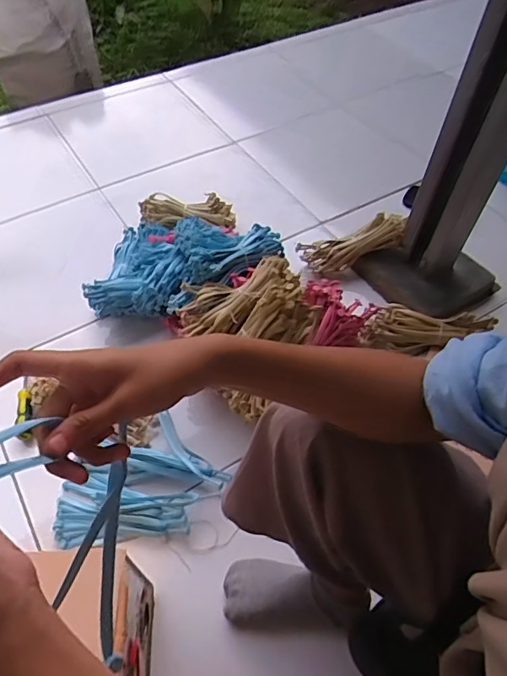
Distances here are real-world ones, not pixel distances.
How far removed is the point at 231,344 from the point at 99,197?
977 millimetres

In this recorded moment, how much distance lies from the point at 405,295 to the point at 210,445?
18.59 inches

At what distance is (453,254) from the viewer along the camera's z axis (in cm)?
94.3

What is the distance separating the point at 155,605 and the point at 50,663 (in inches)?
20.43

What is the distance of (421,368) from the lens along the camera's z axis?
0.394 m

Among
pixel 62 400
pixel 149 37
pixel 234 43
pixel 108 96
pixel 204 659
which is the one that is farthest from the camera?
pixel 234 43

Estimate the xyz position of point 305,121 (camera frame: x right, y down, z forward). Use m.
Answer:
(0.151, -0.627, 1.424)

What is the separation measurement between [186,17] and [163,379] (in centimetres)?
216.8

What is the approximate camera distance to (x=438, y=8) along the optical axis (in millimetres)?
1715

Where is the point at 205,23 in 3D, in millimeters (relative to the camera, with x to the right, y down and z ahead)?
(-199, -1304, 2046)

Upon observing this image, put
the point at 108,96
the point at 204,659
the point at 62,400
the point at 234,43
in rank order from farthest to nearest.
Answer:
1. the point at 234,43
2. the point at 108,96
3. the point at 204,659
4. the point at 62,400

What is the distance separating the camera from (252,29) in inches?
85.66

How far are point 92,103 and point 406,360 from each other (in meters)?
1.362

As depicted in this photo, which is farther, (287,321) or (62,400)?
(287,321)

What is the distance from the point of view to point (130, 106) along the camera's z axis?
1435 mm

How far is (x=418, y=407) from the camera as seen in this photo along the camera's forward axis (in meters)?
0.391

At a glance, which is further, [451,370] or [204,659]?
[204,659]

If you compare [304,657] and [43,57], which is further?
[43,57]

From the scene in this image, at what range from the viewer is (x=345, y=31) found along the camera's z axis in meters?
1.583

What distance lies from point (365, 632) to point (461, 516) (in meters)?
0.289

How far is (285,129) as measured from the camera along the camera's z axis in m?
1.416

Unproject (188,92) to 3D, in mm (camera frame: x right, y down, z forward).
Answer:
(-196, -741, 1488)

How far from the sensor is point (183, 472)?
29.85 inches
